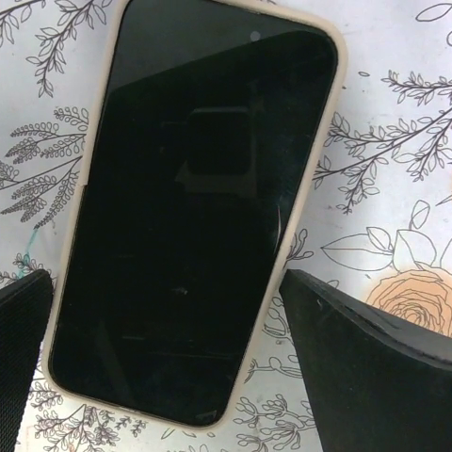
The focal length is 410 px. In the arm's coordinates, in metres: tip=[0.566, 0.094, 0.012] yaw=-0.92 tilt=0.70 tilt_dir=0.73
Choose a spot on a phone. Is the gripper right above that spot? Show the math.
Phone: at (212, 112)
Where the gripper would land: (168, 280)
Gap right in the picture ~ 0.016 m
Gap up in the picture ~ 0.058 m
Picture right, in the arm's axes = (cos(yaw), sin(yaw)) = (cos(-0.92), sin(-0.92)) = (0.606, -0.796)
Picture up, in the arm's axes = (-sin(yaw), cos(yaw)) = (0.796, 0.606)
Move = gap right * picture right + gap up * picture up = 0.016 * (0.606, -0.796) + 0.058 * (0.796, 0.606) = (0.056, 0.022) m
Target = tip + move = (0.566, 0.094) + (0.056, 0.022) = (0.622, 0.116) m
Length of the move = sqrt(0.056**2 + 0.022**2) = 0.060 m
Lined up (within 0.02 m)? 0.060 >= 0.02, so no
